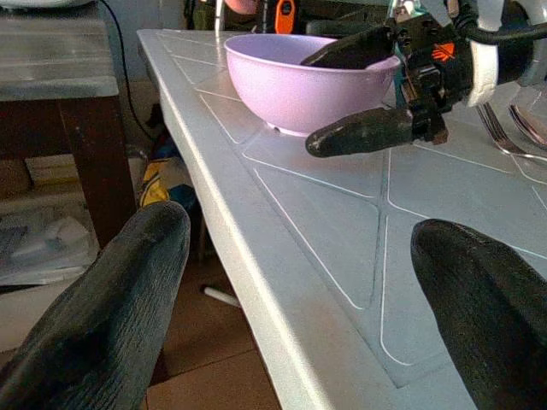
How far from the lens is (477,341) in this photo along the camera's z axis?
0.236 ft

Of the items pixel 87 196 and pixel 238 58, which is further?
pixel 87 196

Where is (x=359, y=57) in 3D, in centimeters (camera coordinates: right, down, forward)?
(6.4, -11.3, 26.8)

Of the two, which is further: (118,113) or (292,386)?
(118,113)

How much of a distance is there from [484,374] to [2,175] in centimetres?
105.5

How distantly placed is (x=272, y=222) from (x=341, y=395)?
9.6cm

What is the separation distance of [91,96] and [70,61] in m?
0.081

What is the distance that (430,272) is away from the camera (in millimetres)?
91

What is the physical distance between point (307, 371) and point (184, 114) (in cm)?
25.6

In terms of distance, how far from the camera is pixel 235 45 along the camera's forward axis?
0.966 ft

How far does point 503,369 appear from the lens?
0.065 metres

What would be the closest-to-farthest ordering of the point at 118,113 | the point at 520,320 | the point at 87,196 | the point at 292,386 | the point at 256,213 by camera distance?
the point at 520,320 → the point at 292,386 → the point at 256,213 → the point at 118,113 → the point at 87,196

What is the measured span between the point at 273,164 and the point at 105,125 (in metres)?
0.266

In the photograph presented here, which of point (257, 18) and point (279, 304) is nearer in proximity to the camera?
point (279, 304)

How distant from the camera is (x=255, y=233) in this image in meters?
0.184

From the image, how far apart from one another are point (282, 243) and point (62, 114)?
1.098 feet

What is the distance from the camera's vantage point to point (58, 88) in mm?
361

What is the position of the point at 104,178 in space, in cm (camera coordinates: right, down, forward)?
(-22.4, -3.3, 45.4)

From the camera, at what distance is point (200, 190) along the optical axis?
260 millimetres

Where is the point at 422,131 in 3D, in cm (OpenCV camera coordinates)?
(8.9, -4.4, 21.1)

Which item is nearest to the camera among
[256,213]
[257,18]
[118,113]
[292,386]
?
[292,386]

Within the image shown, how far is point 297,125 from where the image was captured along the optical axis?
0.275 m

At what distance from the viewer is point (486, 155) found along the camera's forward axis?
0.289m
